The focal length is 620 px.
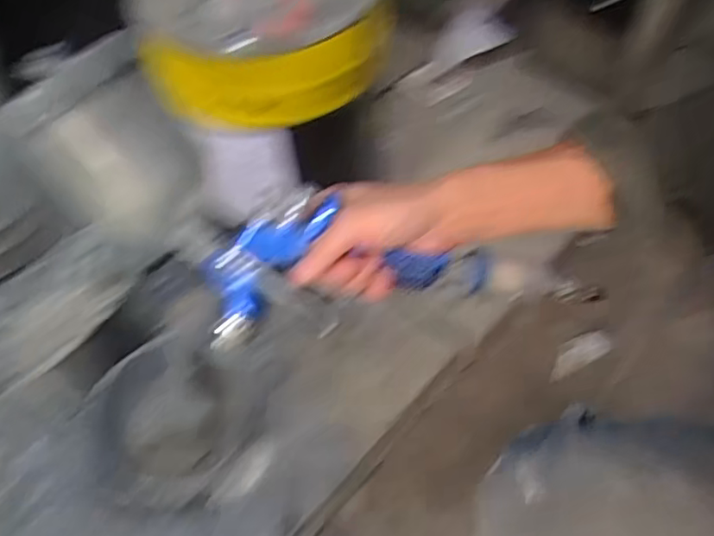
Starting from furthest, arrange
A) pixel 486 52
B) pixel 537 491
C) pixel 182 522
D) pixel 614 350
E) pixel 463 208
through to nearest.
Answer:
pixel 486 52
pixel 614 350
pixel 182 522
pixel 463 208
pixel 537 491

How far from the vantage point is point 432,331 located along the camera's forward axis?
0.76 m

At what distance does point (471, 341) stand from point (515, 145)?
0.37 m

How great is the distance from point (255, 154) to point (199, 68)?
0.353ft

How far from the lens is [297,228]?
0.44 m

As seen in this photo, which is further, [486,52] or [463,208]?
[486,52]

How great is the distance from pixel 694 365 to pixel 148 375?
2.119ft

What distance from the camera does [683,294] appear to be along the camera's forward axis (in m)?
0.83

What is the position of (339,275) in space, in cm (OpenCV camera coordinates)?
(-1.2, 0.5, 44.6)

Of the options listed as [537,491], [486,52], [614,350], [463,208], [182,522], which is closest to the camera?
[537,491]

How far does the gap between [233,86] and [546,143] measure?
54.8 centimetres

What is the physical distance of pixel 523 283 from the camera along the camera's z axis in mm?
464

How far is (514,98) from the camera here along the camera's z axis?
971 millimetres

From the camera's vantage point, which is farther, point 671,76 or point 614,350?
point 614,350

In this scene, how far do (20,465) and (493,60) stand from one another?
0.88 metres

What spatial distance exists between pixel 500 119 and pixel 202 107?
1.671 feet

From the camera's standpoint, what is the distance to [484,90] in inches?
39.15

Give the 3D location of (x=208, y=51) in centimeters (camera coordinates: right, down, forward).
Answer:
(-14.3, -20.8, 59.9)

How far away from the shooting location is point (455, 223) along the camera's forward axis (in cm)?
44.5

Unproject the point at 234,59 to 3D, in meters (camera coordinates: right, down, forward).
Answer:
(-0.117, -0.199, 0.594)

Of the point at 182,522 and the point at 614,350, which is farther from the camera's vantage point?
the point at 614,350

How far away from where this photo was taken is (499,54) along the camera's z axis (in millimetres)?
1013

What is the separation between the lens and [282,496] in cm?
66.6
